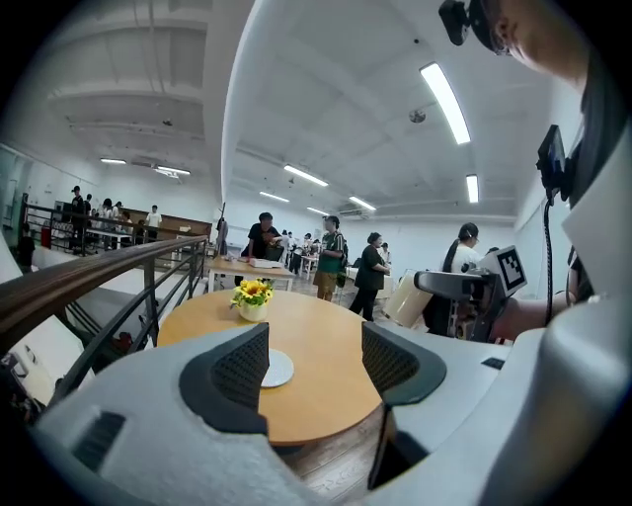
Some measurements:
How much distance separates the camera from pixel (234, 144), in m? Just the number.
2.89
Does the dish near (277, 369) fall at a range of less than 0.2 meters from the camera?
no
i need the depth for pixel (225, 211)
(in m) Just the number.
5.57
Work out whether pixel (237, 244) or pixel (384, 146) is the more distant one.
pixel (237, 244)
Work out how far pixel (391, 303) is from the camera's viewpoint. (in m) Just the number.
0.22
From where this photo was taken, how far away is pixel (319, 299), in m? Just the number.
1.11
